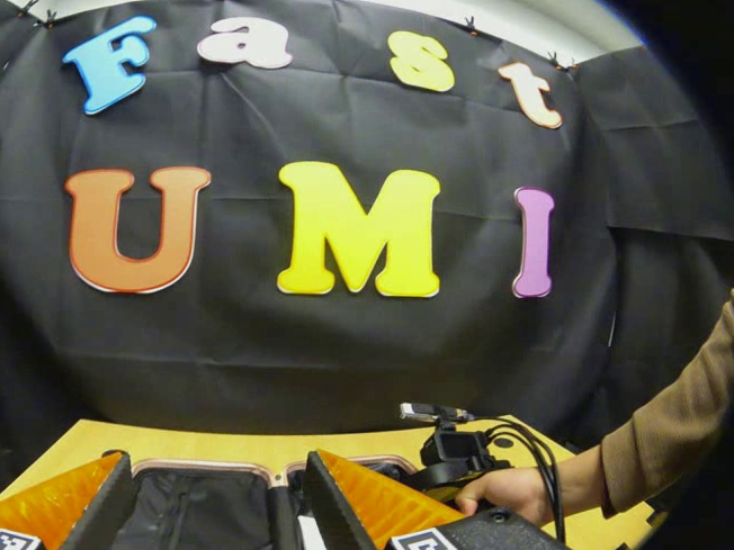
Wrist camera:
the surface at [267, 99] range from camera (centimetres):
63.1
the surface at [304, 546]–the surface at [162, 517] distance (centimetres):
17.5
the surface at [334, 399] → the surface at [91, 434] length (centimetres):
48.9
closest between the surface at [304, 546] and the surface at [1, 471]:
surface at [304, 546]
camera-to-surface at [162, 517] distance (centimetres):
27.5
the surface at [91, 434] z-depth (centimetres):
44.6
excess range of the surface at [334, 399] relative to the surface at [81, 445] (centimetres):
27.8
